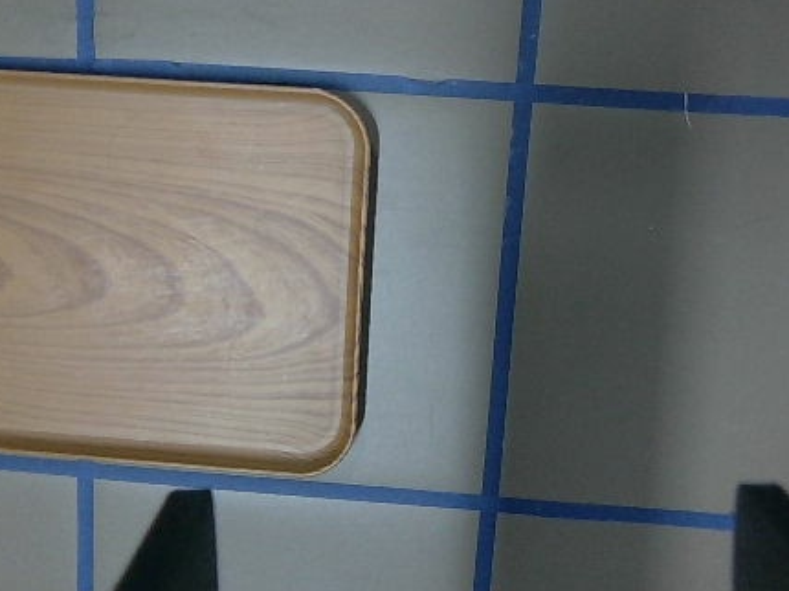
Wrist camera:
Prompt: Would you say the tray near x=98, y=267 is less than 22 inches from the gripper's fingertips? Reply YES or NO.
Response: YES

